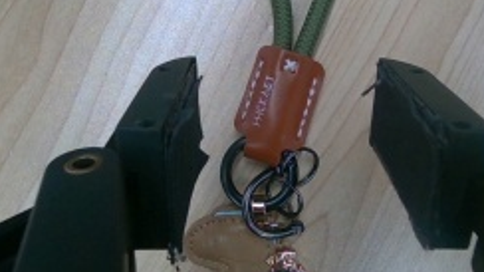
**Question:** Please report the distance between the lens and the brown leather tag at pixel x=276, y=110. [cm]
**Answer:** 15.0 cm

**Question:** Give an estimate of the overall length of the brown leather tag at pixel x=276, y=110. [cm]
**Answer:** 3.8 cm

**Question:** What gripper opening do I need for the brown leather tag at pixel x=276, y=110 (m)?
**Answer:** 0.025 m

